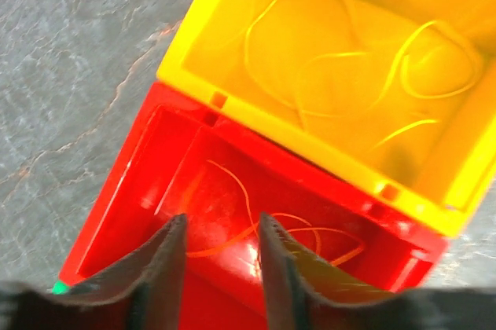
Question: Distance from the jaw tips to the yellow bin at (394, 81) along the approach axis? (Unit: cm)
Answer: 10.5 cm.

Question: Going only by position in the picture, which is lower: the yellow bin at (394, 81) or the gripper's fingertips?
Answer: The gripper's fingertips.

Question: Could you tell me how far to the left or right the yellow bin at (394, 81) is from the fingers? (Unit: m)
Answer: Right by 0.110 m.

